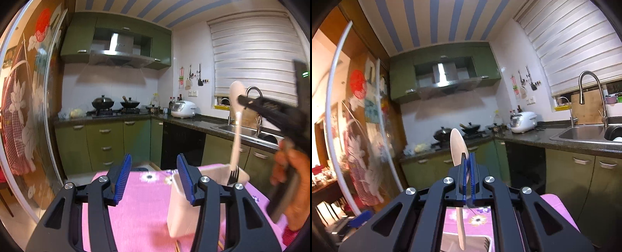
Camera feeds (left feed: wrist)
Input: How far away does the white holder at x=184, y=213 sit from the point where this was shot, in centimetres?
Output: about 14.7 centimetres
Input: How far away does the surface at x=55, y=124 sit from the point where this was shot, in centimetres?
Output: about 100.3 centimetres
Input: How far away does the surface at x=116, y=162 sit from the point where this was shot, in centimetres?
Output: about 153.1 centimetres
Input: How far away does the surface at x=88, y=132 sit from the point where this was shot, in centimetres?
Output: about 125.1 centimetres
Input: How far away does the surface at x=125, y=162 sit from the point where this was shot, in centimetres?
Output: about 10.7 centimetres
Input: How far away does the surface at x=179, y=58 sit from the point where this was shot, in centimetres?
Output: about 180.5 centimetres
